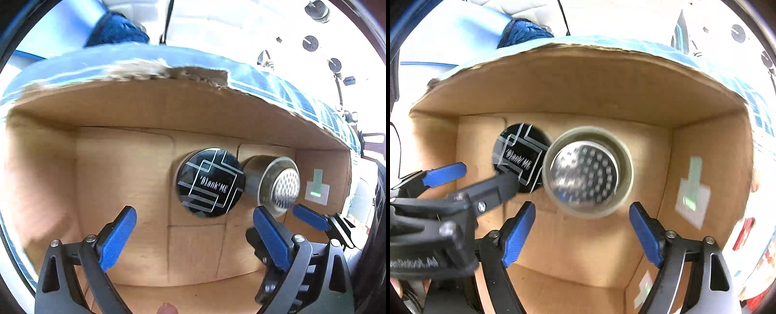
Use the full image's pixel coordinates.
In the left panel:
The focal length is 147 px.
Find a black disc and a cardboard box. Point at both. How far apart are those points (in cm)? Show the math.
Black disc: pixel (210, 182), depth: about 15.3 cm
Cardboard box: pixel (125, 193), depth: about 15.9 cm
Offset in the image plane: about 9.9 cm
Depth offset = 15.9 - 15.3 = 0.6 cm
Straight-line distance = sqrt(offset in the image plane^2 + depth offset^2) = sqrt(9.9^2 + 0.6^2) = 9.9 cm
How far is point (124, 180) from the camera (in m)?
0.157
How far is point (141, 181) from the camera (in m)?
0.162
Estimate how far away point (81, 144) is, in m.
0.140
